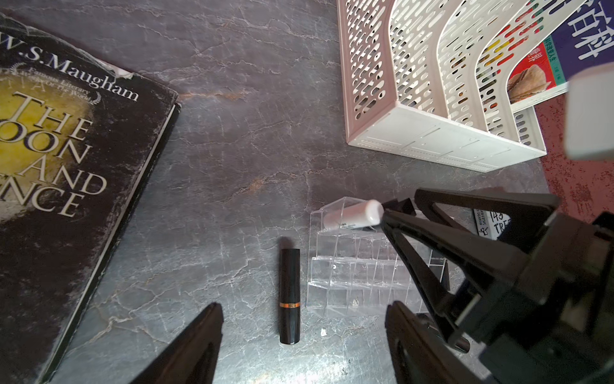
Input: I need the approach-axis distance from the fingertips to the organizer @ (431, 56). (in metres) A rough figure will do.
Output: Approximately 0.26m.
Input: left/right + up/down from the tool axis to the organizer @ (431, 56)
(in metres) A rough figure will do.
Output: 0.16m right / 0.11m up.
